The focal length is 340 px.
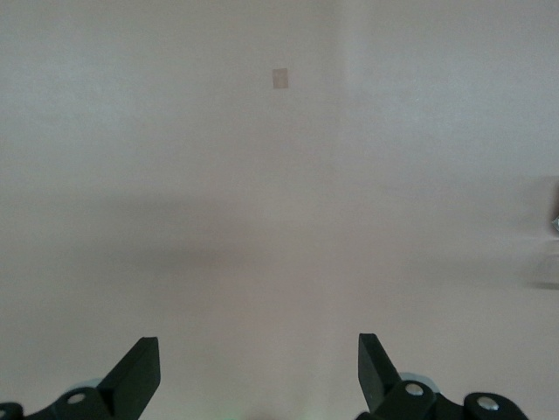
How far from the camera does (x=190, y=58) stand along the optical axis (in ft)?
1.740

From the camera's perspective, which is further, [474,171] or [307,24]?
[474,171]

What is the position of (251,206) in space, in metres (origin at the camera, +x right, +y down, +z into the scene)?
(-0.051, -0.012, 0.576)

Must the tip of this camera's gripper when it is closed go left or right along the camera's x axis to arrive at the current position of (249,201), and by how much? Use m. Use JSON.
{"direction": "left", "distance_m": 0.045}

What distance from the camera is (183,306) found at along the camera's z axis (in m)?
0.615

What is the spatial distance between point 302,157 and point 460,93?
0.269 metres

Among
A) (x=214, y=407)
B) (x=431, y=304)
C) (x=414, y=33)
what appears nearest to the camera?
(x=414, y=33)

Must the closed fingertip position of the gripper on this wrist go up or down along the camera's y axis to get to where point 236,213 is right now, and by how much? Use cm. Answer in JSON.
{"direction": "up", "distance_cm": 6.2}

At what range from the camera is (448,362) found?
62.4cm

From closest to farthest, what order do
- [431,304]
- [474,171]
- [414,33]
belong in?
1. [414,33]
2. [474,171]
3. [431,304]

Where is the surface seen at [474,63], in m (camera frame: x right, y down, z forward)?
(0.299, -0.233, 0.521)

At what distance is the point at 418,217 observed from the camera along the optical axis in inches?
22.52

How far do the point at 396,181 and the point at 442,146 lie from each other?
9.1 centimetres

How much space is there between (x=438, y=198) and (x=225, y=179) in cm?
35.8

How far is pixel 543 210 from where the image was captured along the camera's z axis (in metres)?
0.564

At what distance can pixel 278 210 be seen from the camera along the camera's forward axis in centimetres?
57.5

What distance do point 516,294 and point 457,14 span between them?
0.477 m

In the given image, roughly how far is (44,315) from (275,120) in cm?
55.7

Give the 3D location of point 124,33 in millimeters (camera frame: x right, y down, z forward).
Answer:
(-247, -281, 525)

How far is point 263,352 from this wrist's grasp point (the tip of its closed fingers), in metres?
0.505

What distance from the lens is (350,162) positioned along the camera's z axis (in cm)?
55.7

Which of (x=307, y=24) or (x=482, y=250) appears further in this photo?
(x=482, y=250)

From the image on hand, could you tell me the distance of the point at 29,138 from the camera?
561 millimetres

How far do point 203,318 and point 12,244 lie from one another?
366 millimetres

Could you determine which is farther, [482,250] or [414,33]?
[482,250]

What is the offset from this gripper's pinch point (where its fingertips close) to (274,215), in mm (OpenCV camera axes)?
(-2, -59, 413)

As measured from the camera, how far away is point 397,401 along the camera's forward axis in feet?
0.331
